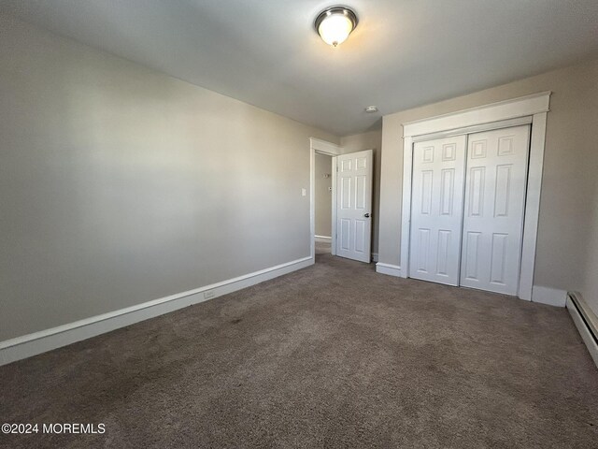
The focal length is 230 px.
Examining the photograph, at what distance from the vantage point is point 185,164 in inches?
101

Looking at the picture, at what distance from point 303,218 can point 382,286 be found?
5.66 ft

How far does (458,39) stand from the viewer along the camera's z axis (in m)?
1.87

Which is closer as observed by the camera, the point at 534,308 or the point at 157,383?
the point at 157,383

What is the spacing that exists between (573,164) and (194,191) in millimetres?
4092

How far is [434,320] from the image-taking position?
226 centimetres

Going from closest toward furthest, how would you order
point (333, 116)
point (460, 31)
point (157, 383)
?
1. point (157, 383)
2. point (460, 31)
3. point (333, 116)

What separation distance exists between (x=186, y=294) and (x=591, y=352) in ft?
11.8

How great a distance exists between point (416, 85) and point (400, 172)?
1204mm

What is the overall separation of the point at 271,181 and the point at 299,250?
4.32 ft

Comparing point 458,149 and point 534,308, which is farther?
point 458,149

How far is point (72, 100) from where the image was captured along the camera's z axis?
6.21 feet

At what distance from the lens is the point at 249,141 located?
3.17 meters

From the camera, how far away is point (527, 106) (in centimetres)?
253

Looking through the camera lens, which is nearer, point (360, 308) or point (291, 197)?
point (360, 308)

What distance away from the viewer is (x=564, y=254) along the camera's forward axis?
2432mm

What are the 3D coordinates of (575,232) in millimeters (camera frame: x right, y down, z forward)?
(2884, 83, 2365)

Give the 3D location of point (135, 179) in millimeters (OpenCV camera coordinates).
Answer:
(-1607, -447, 2232)

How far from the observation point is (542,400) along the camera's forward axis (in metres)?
1.34

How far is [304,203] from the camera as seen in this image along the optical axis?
4.07m

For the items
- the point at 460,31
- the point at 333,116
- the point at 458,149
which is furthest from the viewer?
the point at 333,116

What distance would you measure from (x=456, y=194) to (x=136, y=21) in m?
3.77

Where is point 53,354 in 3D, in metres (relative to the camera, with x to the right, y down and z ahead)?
(-1.95, 1.03, 1.80)
